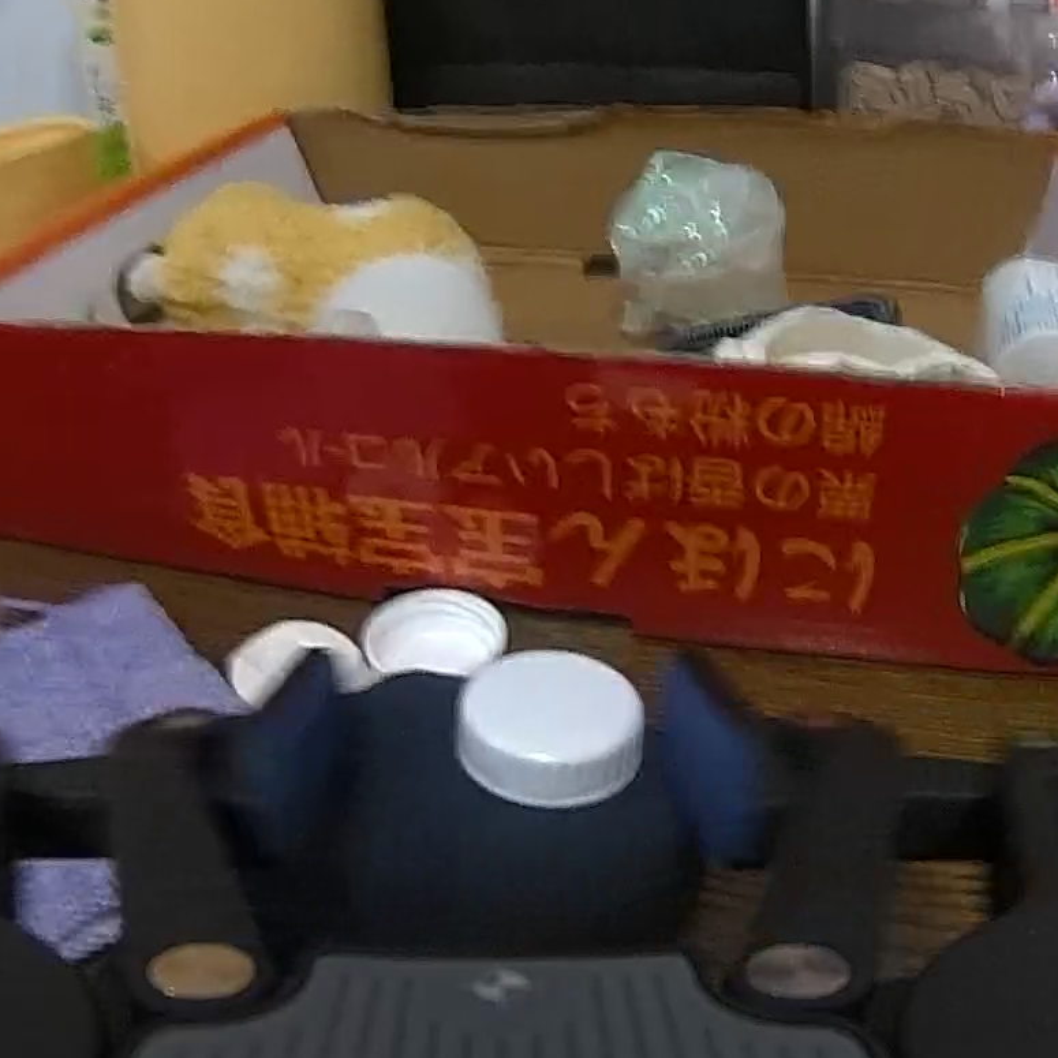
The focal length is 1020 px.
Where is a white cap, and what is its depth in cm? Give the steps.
Location: (548, 725)
Opposite edges: (456, 730), (645, 730)
Size in the image = 645 - 456 = 189 px
Actual size ≈ 2.2 cm
Distance = focal length · actual size / size in the image = 1020 · 2.2 / 189 = 11.9 cm
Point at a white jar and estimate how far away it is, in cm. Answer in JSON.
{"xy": [1054, 309], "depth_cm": 20.1}
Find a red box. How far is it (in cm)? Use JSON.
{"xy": [612, 498], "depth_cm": 19.9}
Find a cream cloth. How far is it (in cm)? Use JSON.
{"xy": [842, 351], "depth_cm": 18.6}
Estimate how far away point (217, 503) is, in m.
0.231
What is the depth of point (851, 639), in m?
0.201
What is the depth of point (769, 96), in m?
0.497
